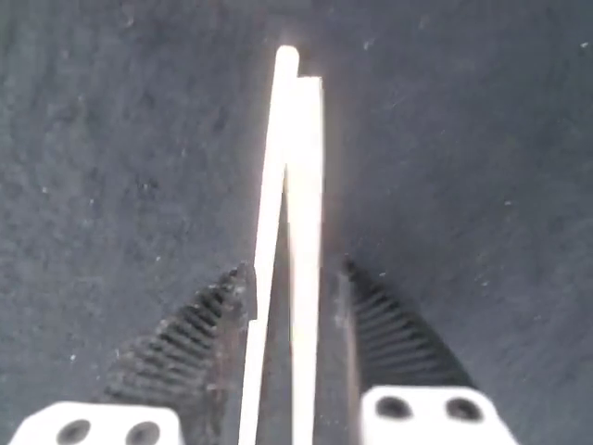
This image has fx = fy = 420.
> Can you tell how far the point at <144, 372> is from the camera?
about 0.085 metres
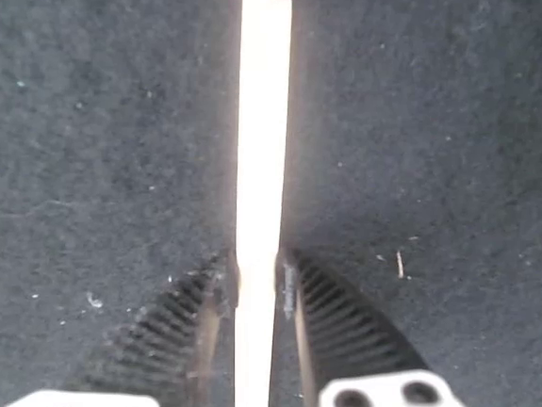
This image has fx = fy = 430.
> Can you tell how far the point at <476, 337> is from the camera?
about 0.133 metres
